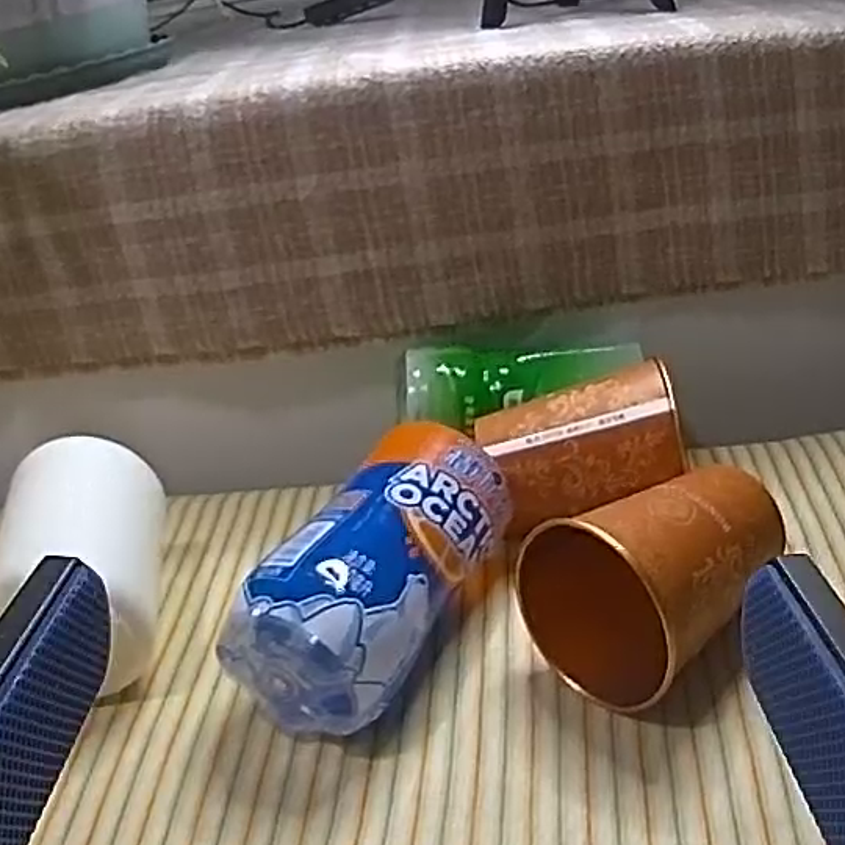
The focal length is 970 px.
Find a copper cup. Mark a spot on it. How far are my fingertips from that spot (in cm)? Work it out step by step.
Where the fingertips would meet: at (432, 574), depth ~ 12.9 cm
Copper cup: at (622, 634), depth ~ 33.6 cm
Ahead = object depth - fingertip depth = 33.6 - 12.9 = 20.7 cm
Right of the fingertips ~ 7.2 cm
Down from the fingertips ~ 8.3 cm
Total distance = sqrt(ahead**2 + right**2 + down**2) = sqrt(20.7**2 + 7.2**2 + 8.3**2) = 23.4 cm
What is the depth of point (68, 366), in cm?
49.6
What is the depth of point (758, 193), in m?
0.45
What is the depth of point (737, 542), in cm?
31.9
